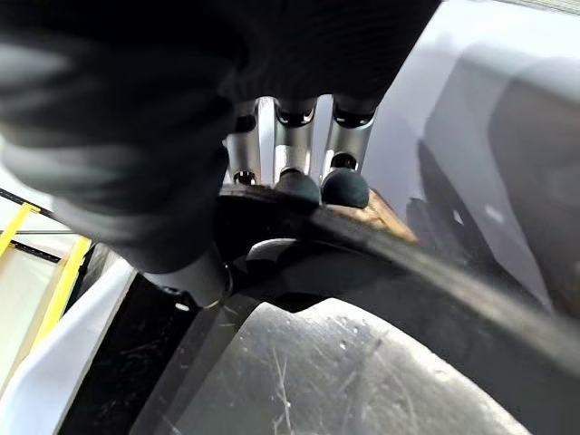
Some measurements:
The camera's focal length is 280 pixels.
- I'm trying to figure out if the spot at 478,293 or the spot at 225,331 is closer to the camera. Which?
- the spot at 478,293
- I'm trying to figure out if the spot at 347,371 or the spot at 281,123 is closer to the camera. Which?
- the spot at 347,371
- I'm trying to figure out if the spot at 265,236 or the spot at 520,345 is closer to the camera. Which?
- the spot at 520,345
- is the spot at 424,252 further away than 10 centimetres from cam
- no
